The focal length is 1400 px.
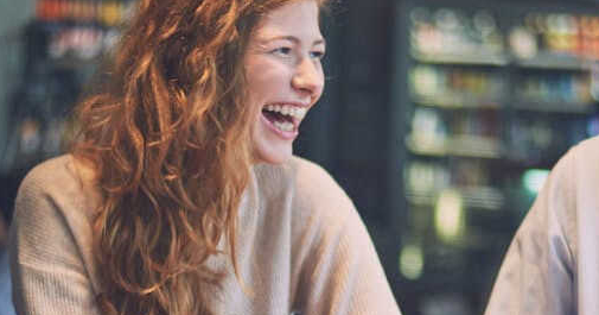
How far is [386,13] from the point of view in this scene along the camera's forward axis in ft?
31.5

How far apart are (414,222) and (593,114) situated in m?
1.31

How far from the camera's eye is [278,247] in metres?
1.99

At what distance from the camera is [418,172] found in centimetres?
922

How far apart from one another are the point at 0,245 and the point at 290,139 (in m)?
3.40

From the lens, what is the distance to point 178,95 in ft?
6.37

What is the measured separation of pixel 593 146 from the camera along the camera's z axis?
218 cm

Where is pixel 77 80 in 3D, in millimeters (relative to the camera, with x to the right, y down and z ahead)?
(-1237, -430, 7803)

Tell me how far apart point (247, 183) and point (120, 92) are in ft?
0.75

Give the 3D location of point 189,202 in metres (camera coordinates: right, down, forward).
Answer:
(-0.15, 0.06, 1.90)

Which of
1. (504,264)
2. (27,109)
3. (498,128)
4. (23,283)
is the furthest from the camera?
(498,128)

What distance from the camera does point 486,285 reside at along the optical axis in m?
8.00

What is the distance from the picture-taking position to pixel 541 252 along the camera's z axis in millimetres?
2121

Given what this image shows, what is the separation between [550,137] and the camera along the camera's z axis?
891 cm

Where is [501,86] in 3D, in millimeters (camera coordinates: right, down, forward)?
(1295, -456, 9105)

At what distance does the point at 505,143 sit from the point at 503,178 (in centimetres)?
24

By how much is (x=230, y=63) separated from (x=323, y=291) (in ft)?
1.17

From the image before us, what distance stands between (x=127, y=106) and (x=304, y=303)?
385 millimetres

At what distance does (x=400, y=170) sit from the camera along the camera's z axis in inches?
358

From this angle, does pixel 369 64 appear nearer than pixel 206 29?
No

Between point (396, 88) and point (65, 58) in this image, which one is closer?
point (65, 58)

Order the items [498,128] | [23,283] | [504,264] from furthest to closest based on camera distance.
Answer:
[498,128], [504,264], [23,283]

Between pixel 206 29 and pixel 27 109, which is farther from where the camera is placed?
pixel 27 109
